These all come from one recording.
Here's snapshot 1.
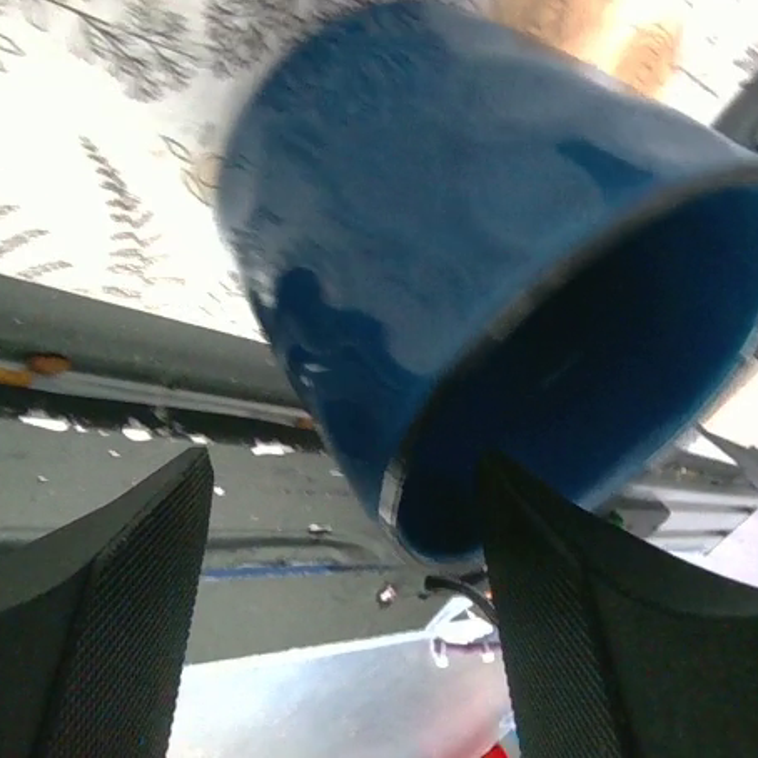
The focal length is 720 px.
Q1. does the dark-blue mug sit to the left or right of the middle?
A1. Right

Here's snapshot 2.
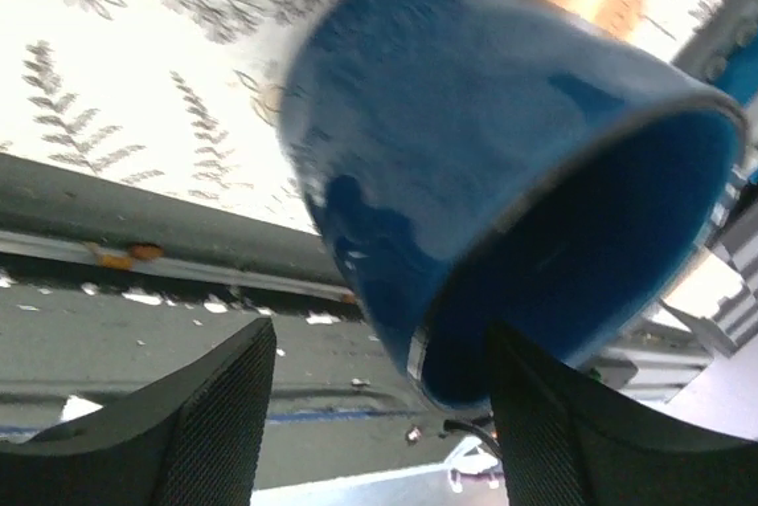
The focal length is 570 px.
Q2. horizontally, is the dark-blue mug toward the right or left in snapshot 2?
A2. Right

